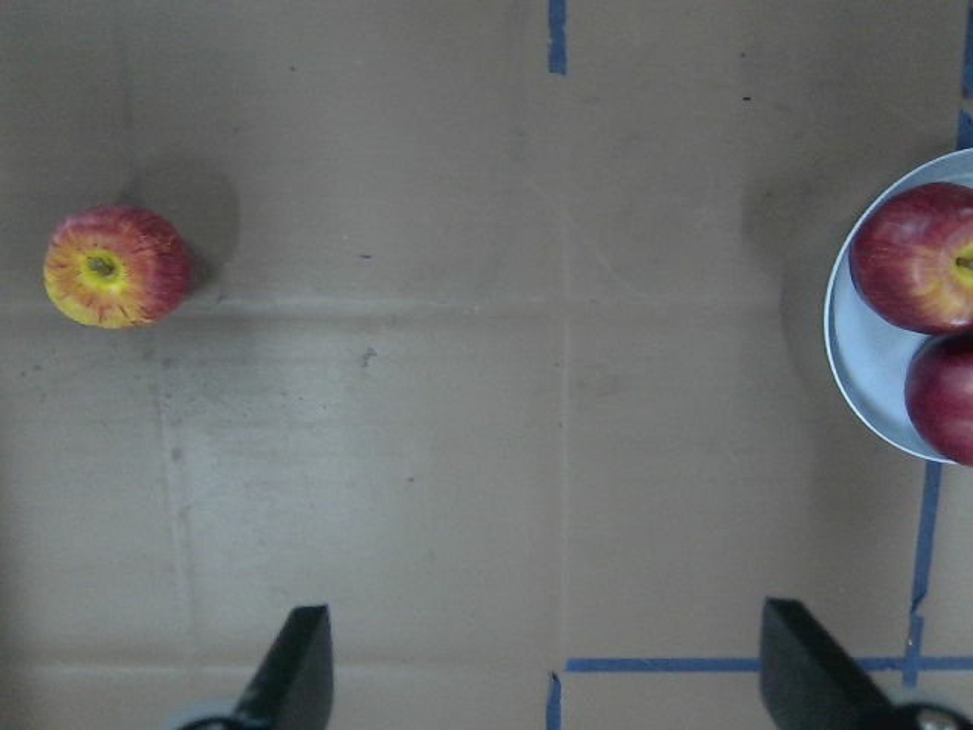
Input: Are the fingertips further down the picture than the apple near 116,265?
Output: yes
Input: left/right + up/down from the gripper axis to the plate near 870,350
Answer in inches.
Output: 8.4 to the right, 1.6 up
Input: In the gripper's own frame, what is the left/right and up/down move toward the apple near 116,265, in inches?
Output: 8.3 to the left, 3.5 up
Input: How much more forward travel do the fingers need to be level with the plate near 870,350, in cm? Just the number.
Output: 26.9
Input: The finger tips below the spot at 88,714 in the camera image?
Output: no
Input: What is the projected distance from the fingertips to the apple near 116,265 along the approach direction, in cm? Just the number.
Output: 21.8
